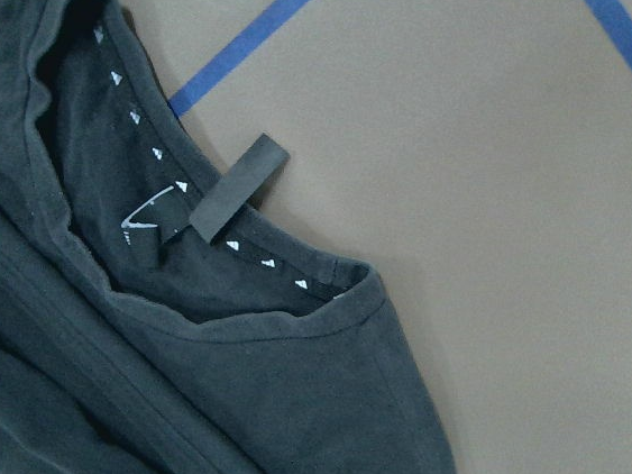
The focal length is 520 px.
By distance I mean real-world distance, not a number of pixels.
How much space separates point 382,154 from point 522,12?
0.079 m

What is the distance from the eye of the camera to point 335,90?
232 millimetres

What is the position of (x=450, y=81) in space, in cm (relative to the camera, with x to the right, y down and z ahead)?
(5.7, -6.6, 22.1)

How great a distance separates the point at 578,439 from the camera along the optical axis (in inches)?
9.55

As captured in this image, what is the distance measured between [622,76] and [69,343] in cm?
29.9

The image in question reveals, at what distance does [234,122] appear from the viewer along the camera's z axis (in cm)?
24.6

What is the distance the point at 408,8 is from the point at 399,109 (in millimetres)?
41

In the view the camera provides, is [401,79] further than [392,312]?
No

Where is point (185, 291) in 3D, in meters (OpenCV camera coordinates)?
(-0.068, 0.028, 0.269)

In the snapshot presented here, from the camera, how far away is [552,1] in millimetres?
207

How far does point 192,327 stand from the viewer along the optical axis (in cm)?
27.2

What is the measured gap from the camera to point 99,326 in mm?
283

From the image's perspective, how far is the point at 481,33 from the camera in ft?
0.704

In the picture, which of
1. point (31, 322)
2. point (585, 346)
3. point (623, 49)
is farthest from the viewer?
point (31, 322)

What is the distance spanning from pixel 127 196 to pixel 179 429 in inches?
5.15

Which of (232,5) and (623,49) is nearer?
(623,49)

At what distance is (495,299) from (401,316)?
0.043 metres

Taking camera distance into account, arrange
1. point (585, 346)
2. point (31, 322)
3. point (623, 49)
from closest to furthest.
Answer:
point (623, 49) → point (585, 346) → point (31, 322)

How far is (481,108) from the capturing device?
22.1 centimetres

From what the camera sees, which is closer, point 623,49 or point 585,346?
point 623,49

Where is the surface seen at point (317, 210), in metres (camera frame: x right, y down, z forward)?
(0.001, -0.013, 0.246)

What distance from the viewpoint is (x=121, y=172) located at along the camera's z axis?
26.1cm

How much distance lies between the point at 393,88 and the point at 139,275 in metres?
0.160
